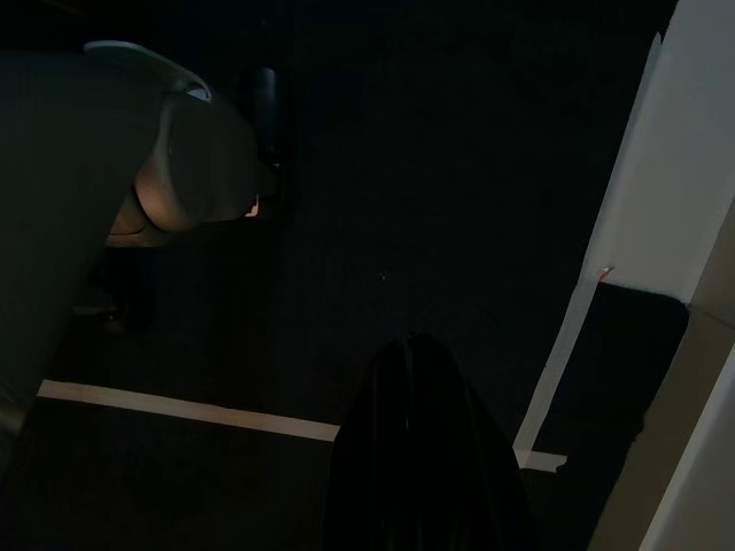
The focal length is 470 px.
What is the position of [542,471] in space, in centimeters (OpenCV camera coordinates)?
(26.1, 30.2, 68.8)

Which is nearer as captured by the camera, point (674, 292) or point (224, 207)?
point (224, 207)

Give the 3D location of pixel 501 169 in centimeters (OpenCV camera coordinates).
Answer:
(16.8, -12.5, 58.4)

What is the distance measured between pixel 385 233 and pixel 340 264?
2.81 inches

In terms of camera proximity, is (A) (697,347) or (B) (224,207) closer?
(B) (224,207)

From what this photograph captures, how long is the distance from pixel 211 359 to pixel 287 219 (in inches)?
8.79

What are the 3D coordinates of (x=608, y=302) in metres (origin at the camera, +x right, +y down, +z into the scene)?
(0.327, 0.046, 0.629)

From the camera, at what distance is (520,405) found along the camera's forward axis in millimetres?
658

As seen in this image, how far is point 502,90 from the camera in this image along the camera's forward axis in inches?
22.11

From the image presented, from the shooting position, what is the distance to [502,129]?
0.572 meters

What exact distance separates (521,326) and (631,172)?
24.1 cm

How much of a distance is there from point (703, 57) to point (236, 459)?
0.808 meters

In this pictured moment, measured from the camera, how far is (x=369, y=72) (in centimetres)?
55.5

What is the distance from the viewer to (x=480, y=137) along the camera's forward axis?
1.886 ft

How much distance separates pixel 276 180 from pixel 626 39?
44.8 centimetres

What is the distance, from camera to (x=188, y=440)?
670 millimetres

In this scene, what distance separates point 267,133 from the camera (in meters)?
0.541

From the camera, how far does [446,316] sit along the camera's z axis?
2.066 feet

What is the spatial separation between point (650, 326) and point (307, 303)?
1.537 feet

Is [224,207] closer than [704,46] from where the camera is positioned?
Yes

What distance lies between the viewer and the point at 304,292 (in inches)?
24.31
